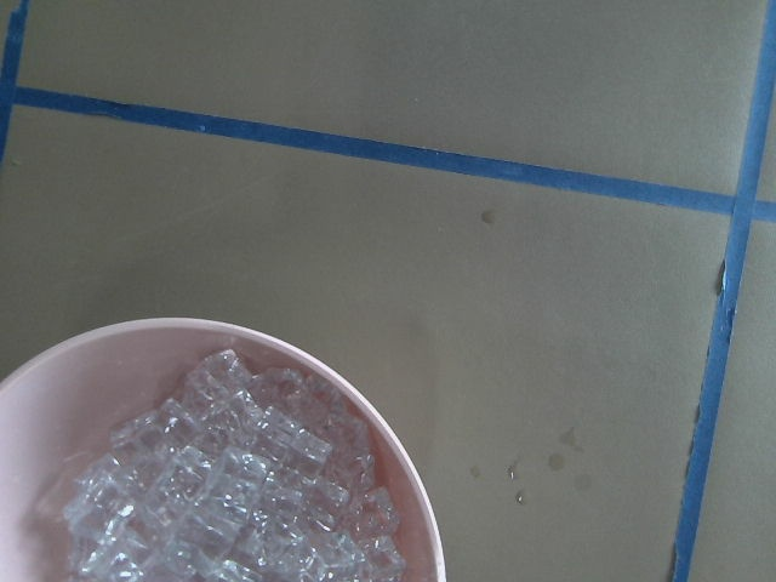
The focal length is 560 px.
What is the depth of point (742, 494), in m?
0.292
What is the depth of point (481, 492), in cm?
29.8
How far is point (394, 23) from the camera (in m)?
0.300
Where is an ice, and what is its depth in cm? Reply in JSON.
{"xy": [240, 481], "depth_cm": 25.6}
